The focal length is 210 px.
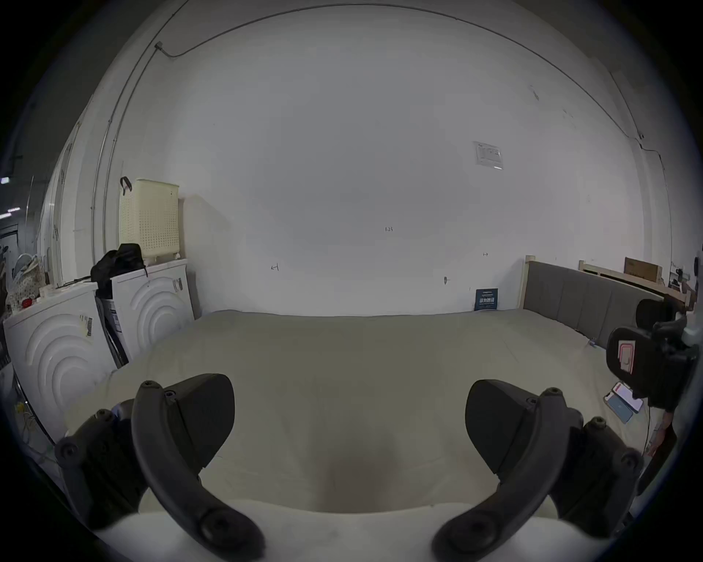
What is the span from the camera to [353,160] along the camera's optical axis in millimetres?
1004

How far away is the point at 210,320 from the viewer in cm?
97.9

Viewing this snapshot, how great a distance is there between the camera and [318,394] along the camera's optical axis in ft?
1.65

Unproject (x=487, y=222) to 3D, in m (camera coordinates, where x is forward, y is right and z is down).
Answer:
(1.054, 0.816, -0.361)

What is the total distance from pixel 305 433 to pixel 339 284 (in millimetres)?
841

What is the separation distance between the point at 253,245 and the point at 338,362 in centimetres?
84.4

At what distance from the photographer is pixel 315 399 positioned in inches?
19.03

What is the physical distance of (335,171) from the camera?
1.02 m

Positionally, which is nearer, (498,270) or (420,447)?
(420,447)

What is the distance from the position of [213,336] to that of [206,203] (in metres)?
0.85

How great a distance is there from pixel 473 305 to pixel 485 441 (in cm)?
130.9

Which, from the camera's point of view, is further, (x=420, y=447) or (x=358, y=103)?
(x=358, y=103)

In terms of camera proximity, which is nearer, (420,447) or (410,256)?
(420,447)

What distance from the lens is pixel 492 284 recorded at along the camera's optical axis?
1127 millimetres

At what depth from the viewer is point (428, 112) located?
0.92 metres

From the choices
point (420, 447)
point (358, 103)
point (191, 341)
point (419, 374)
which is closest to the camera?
point (420, 447)

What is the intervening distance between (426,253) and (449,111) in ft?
3.09

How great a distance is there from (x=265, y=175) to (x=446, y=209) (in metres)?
1.04

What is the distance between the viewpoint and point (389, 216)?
1067 mm

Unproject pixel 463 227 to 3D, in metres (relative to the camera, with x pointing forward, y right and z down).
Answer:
(1.067, 0.646, -0.316)

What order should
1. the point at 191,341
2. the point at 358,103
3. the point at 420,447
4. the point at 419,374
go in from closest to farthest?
1. the point at 420,447
2. the point at 419,374
3. the point at 191,341
4. the point at 358,103

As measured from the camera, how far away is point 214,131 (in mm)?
944

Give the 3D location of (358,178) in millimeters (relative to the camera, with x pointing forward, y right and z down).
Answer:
(1027, 35, -554)
